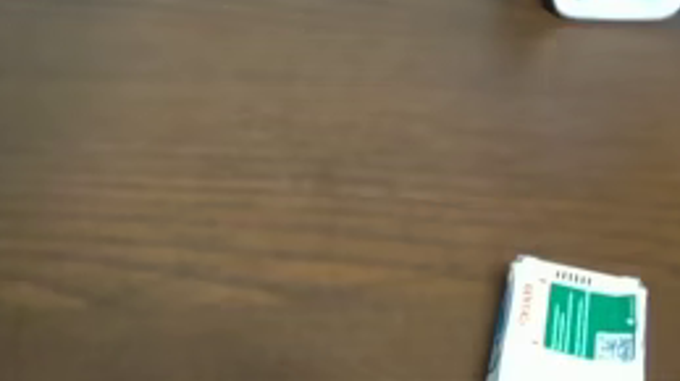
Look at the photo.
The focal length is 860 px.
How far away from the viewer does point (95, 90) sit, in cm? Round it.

Around 43 centimetres

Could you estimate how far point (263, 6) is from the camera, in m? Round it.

Around 0.50 metres

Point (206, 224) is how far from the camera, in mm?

Around 370 millimetres

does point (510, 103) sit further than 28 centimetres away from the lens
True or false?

True

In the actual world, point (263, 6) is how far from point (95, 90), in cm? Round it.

Around 12 centimetres

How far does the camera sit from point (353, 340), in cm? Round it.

Around 33 centimetres

